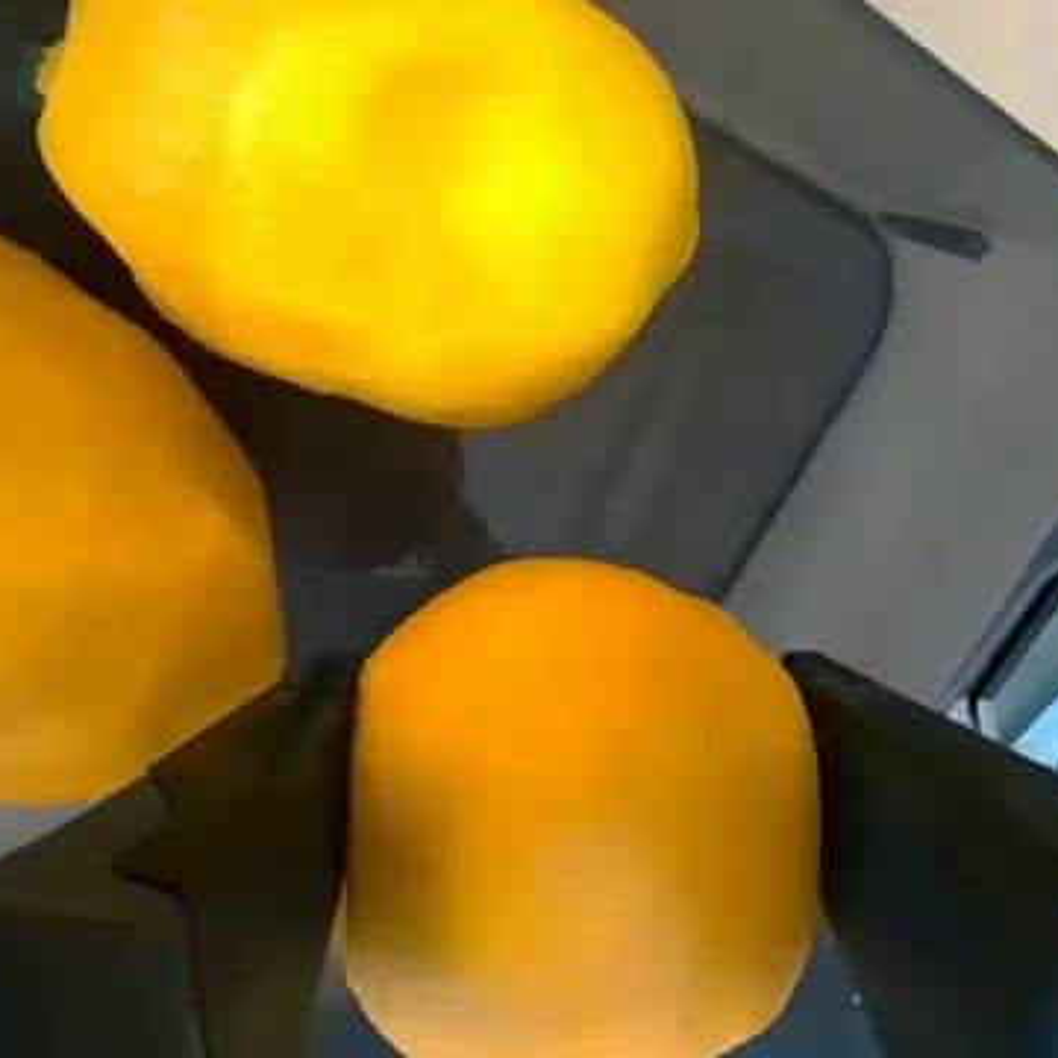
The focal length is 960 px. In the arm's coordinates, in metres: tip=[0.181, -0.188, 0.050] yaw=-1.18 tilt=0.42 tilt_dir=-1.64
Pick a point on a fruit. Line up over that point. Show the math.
Fruit: at (583, 909)
Where the gripper would land: (582, 703)
Gap right in the image ≈ -0.013 m
Gap up in the image ≈ 0.004 m
Image right, in the arm's axes = (cos(yaw), sin(yaw)) = (cos(-1.18), sin(-1.18)) = (0.381, -0.925)
Image up, in the arm's axes = (-sin(yaw), cos(yaw)) = (0.925, 0.381)
Move = gap right × image right + gap up × image up = -0.013 × (0.381, -0.925) + 0.004 × (0.925, 0.381) = (-0.001, 0.014) m
New position = tip + move = (0.181, -0.188) + (-0.001, 0.014) = (0.180, -0.174) m
Distance to move = √((-0.001)² + 0.014²) = 0.014 m
Lined up before moving (within 0.02 m)? 0.014 < 0.02, so yes
